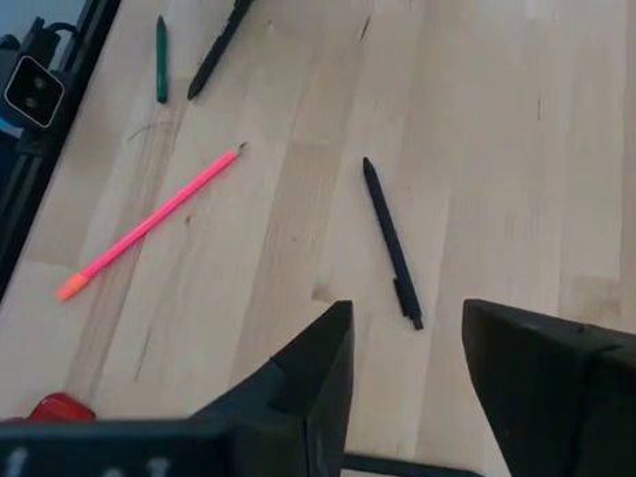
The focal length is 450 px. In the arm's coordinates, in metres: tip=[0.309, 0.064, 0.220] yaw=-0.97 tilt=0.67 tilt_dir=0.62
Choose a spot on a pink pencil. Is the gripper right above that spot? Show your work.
Pink pencil: pixel (78, 280)
Spot straight below the gripper: (391, 367)
Error right in the picture ≈ -0.242 m
Error up in the picture ≈ 0.061 m
Picture right, in the arm's axes = (cos(yaw), sin(yaw)) = (cos(-0.97), sin(-0.97)) = (0.565, -0.825)
Picture up, in the arm's axes = (-sin(yaw), cos(yaw)) = (0.825, 0.565)
Move = error right · picture right + error up · picture up = -0.242 · (0.565, -0.825) + 0.061 · (0.825, 0.565) = (-0.086, 0.234) m
Goal = tip + move = (0.309, 0.064) + (-0.086, 0.234) = (0.223, 0.298) m
Length of the move = √((-0.086)² + 0.234²) = 0.249 m
Lined up (within 0.02 m)? 0.249 ≥ 0.02, so no
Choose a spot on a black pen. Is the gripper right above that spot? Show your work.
Black pen: pixel (410, 309)
Spot straight below the gripper: (391, 367)
Error right in the picture ≈ 0.014 m
Error up in the picture ≈ 0.043 m
Picture right, in the arm's axes = (cos(yaw), sin(yaw)) = (cos(-0.97), sin(-0.97)) = (0.565, -0.825)
Picture up, in the arm's axes = (-sin(yaw), cos(yaw)) = (0.825, 0.565)
Move = error right · picture right + error up · picture up = 0.014 · (0.565, -0.825) + 0.043 · (0.825, 0.565) = (0.043, 0.013) m
Goal = tip + move = (0.309, 0.064) + (0.043, 0.013) = (0.352, 0.077) m
Length of the move = √(0.043² + 0.013²) = 0.045 m
Lined up (within 0.02 m)? 0.045 ≥ 0.02, so no
